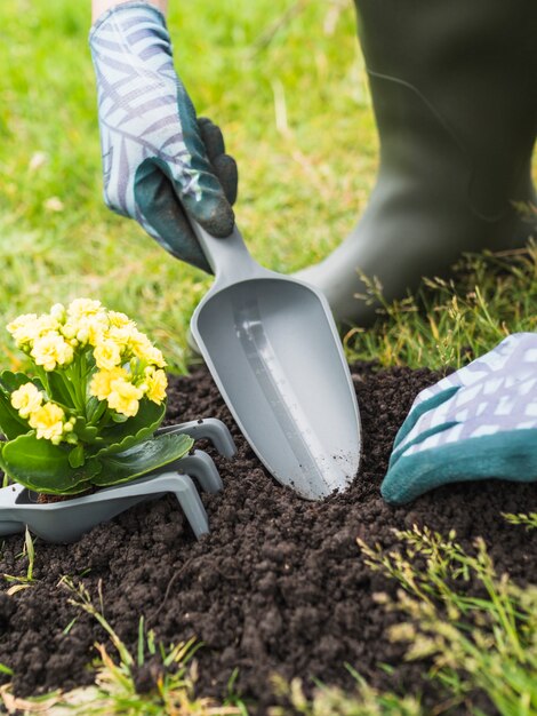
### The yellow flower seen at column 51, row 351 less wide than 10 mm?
nope

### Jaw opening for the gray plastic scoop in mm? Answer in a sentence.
Side to side, the width of the gray plastic scoop is about 81 mm.

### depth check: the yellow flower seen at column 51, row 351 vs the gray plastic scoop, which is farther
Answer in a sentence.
Of the two, the yellow flower seen at column 51, row 351 and the gray plastic scoop, the farther is the gray plastic scoop.

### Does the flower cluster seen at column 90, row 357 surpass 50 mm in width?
yep

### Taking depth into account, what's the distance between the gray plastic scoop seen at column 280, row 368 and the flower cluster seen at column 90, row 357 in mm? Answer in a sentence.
Measured in 3D, the distance from the gray plastic scoop seen at column 280, row 368 to the flower cluster seen at column 90, row 357 is 143 mm.

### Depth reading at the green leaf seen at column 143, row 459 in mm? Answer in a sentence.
The distance between the lens and the green leaf seen at column 143, row 459 is 698 mm.

